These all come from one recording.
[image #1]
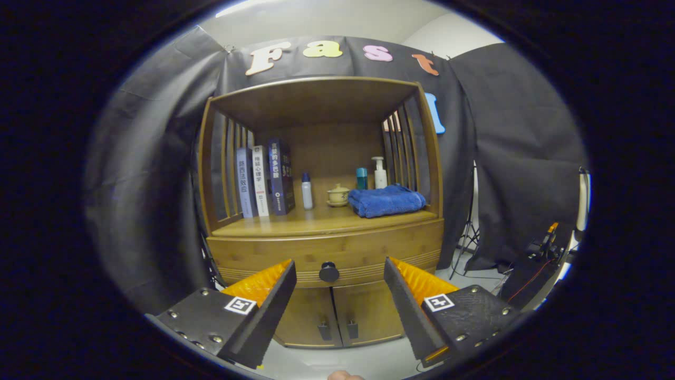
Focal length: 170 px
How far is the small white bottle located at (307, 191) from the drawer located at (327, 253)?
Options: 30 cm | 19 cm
30 cm

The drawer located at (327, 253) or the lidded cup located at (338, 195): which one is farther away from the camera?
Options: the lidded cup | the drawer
the lidded cup

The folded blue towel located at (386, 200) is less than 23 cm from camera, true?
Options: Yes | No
No

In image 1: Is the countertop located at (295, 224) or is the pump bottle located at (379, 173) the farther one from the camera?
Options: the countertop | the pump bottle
the pump bottle

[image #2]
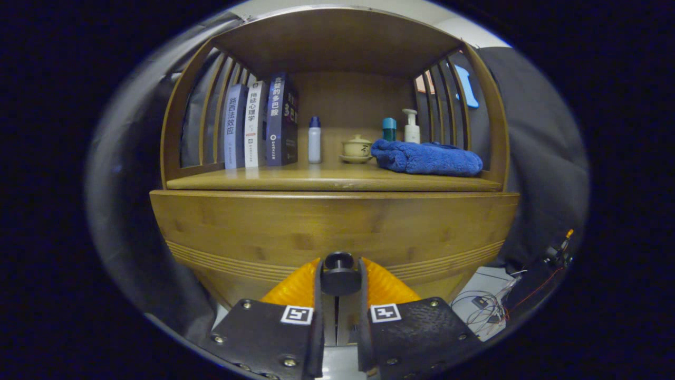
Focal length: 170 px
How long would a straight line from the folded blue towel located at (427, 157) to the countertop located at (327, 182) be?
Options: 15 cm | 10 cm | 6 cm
15 cm

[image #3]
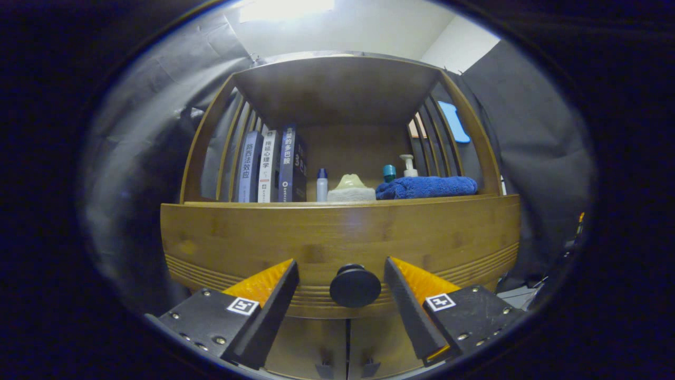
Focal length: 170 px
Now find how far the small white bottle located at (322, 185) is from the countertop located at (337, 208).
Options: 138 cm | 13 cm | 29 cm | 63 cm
29 cm

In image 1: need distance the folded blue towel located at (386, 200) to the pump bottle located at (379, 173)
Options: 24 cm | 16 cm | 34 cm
24 cm

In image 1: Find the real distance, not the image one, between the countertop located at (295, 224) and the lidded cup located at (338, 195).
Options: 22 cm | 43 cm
22 cm

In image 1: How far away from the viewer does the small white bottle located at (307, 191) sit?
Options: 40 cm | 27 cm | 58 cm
58 cm

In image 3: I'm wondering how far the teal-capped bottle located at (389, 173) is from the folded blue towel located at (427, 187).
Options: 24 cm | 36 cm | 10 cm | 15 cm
24 cm

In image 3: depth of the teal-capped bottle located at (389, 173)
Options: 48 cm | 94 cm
48 cm

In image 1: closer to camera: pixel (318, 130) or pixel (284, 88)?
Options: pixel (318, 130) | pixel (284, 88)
pixel (284, 88)

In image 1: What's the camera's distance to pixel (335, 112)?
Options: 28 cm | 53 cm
53 cm

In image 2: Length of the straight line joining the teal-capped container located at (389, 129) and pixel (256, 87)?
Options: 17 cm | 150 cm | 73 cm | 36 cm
36 cm

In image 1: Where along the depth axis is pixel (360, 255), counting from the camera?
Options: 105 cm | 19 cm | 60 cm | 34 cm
34 cm

